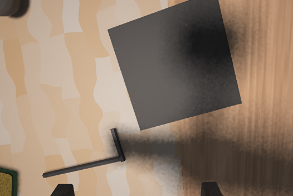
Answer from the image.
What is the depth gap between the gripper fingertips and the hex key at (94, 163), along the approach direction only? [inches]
2.6 in
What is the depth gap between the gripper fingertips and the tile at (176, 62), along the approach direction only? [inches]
2.7 in
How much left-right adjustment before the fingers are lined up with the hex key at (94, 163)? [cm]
left: 4.5 cm
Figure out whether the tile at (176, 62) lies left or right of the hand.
right
